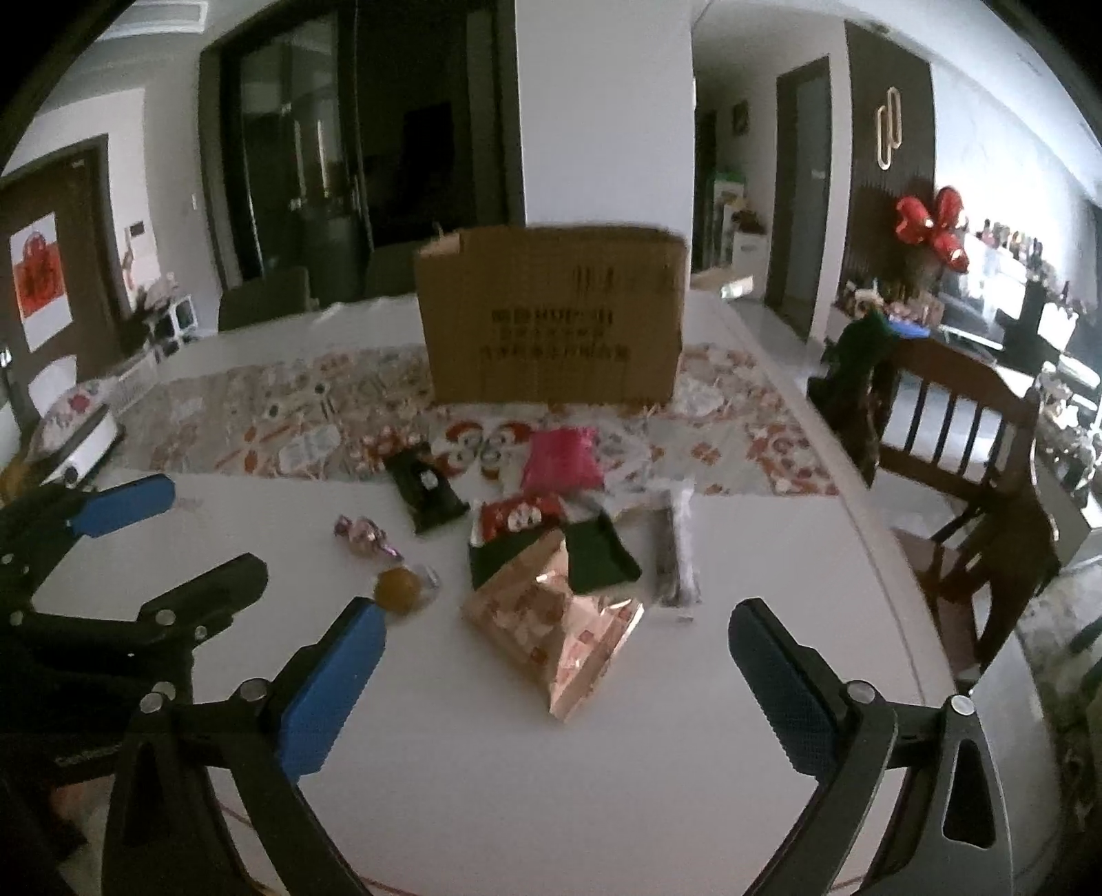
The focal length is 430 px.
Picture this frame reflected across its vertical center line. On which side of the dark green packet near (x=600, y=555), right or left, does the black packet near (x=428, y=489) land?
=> Right.
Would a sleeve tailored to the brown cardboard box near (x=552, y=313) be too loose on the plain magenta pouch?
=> Yes.
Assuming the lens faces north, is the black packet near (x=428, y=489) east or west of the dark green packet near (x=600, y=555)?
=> West.
